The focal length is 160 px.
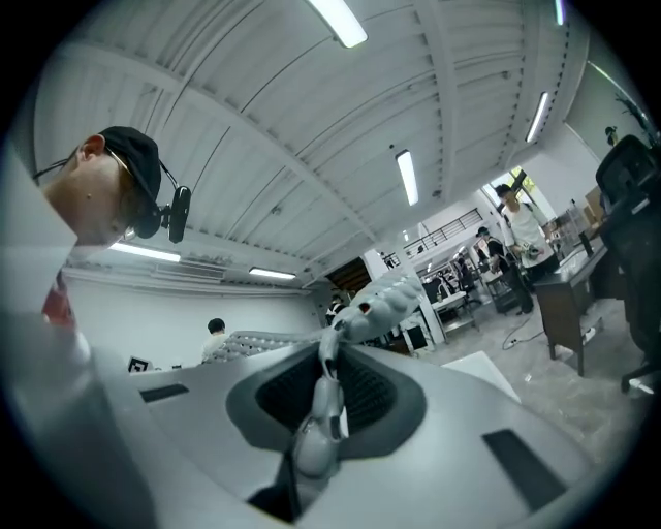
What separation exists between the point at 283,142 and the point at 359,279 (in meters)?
4.101

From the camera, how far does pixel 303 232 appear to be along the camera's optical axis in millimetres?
3598

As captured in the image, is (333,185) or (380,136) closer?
(380,136)

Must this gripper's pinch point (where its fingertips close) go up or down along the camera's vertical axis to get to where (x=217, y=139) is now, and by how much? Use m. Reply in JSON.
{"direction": "up", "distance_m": 1.703}

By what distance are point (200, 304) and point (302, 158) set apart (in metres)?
3.600

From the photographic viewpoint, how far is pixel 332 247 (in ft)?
14.416

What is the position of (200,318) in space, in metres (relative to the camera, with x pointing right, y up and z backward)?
(-2.847, -1.157, -2.690)

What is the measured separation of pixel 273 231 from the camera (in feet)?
10.713

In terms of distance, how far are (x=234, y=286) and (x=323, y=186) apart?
10.722 ft

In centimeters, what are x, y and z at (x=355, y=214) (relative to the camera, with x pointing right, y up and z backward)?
(51.9, 112.8, -332.6)

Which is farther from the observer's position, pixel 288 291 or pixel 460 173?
pixel 288 291

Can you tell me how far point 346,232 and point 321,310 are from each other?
2.756 meters

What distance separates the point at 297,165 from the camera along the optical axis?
2.121 meters

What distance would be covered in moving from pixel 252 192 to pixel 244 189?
5.80 inches

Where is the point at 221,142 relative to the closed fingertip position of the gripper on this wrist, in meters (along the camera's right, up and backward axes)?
(-1.463, 1.692, -1.376)

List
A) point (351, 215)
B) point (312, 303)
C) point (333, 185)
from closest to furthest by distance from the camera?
point (333, 185)
point (351, 215)
point (312, 303)

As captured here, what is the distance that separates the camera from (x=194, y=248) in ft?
8.274

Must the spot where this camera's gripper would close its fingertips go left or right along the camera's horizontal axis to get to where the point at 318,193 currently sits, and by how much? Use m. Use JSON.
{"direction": "left", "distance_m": 0.251}

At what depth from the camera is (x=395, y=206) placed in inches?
144.41

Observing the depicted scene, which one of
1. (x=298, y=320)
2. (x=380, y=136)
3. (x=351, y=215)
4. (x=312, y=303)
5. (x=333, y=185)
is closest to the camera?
(x=380, y=136)

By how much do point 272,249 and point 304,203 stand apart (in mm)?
1544

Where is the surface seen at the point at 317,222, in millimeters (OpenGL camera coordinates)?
(-333, 965, -3434)

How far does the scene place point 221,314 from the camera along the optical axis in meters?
3.108

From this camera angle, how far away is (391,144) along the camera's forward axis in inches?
86.58

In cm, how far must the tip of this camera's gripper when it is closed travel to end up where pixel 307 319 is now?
537.4

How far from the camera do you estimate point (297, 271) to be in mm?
4743
